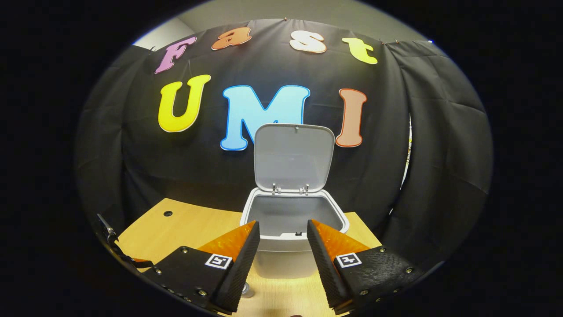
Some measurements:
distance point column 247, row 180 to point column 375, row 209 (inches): 27.1
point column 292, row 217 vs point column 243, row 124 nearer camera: point column 292, row 217
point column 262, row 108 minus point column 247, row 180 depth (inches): -3.4
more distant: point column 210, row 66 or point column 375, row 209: point column 375, row 209
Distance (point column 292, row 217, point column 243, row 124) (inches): 16.0
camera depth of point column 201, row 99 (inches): 18.1
